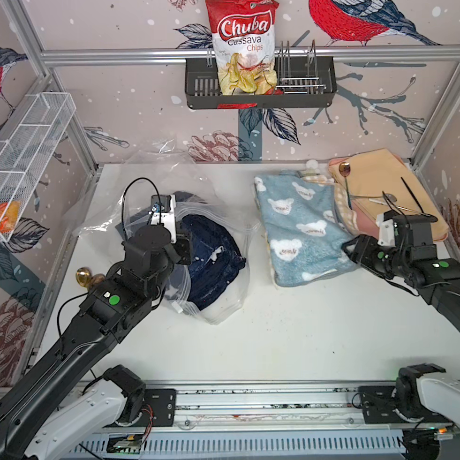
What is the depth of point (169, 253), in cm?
53.6
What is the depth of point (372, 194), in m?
1.134
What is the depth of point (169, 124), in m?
1.175
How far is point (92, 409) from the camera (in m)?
0.573
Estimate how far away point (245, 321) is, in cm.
87.2
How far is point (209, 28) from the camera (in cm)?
85.8
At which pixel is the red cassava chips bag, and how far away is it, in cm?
(242, 26), 83.1 cm
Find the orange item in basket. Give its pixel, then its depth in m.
(5, 215), 0.675 m
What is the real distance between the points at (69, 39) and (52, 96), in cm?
19.1
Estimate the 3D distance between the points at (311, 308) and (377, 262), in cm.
25.5
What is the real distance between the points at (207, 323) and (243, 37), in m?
0.708
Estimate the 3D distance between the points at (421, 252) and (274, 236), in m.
0.334
